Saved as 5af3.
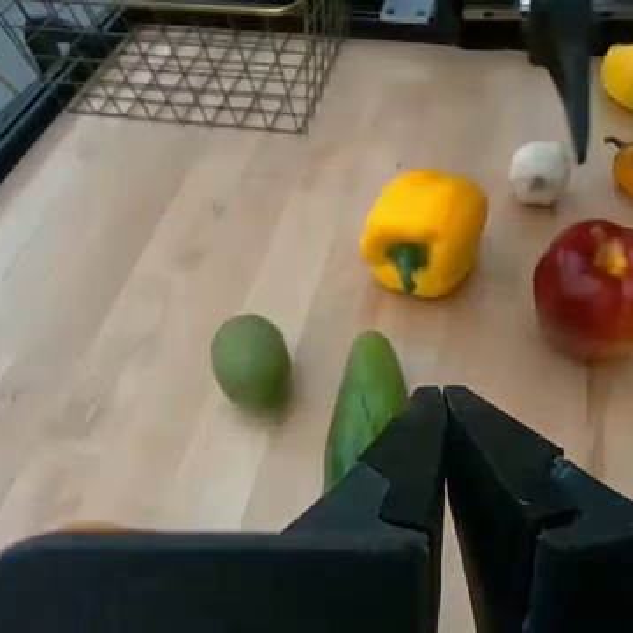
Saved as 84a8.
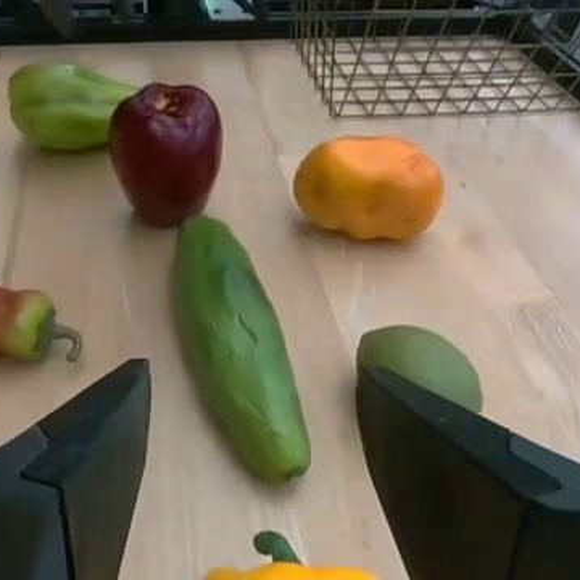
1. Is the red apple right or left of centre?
left
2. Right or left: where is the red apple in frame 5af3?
right
